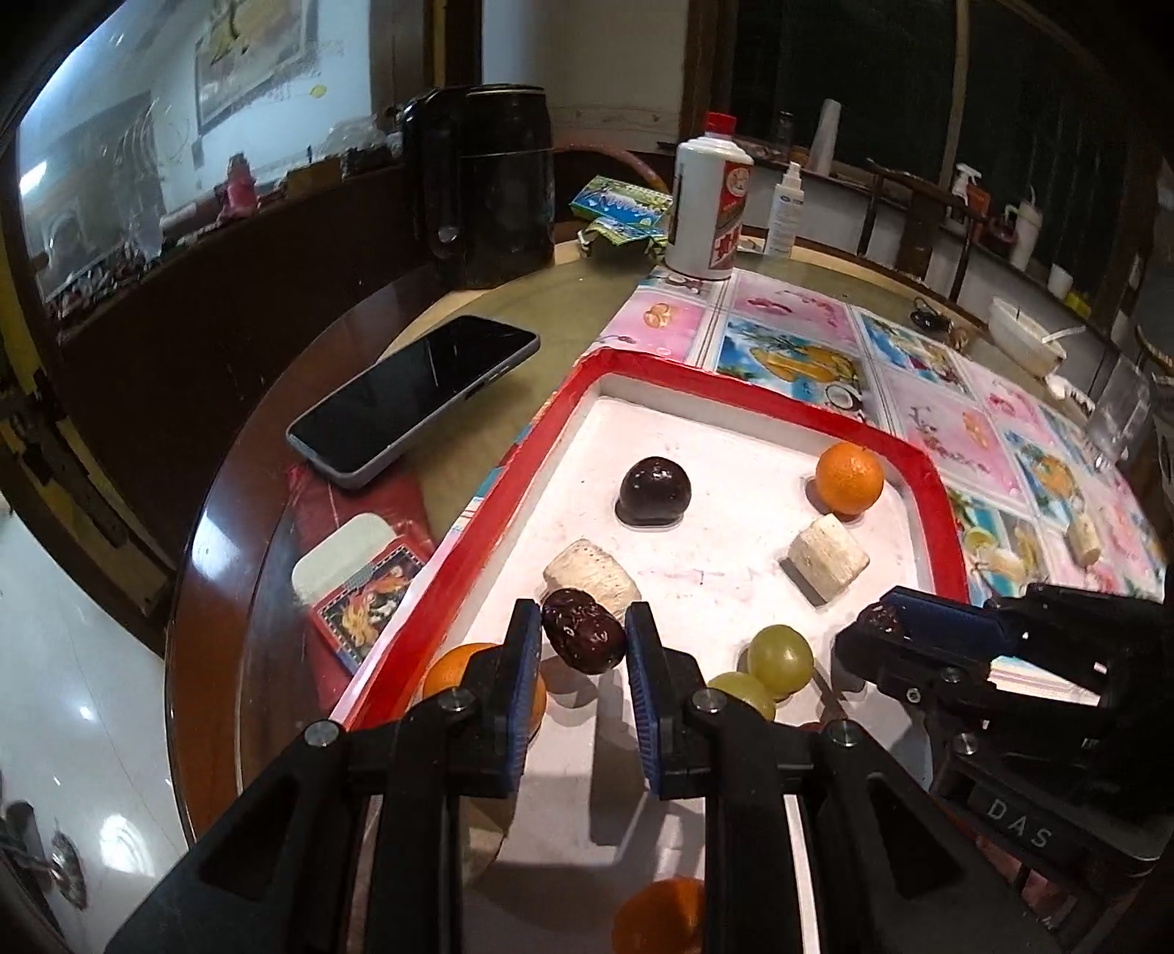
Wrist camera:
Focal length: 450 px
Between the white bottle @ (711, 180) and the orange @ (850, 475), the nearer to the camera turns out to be the orange.
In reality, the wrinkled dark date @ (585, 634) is 1.7 cm wide.
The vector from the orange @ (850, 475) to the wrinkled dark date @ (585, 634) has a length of 15.0 cm.
